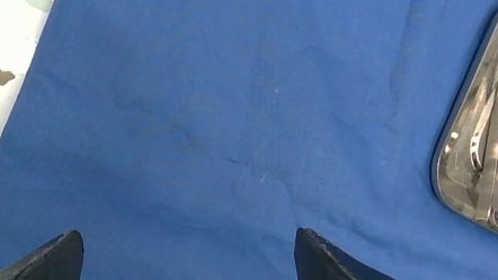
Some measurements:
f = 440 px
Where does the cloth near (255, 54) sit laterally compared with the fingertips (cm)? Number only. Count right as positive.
+3.4

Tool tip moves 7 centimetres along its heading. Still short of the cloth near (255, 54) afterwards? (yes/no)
Yes

